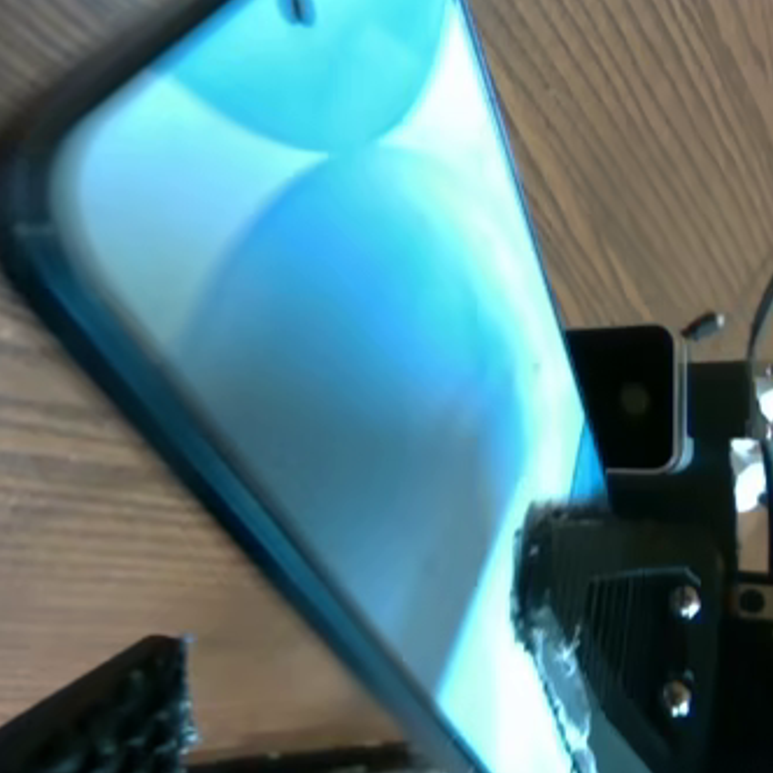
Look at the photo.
| distance, fingertips to the phone near x=257, y=222 | 61 mm |
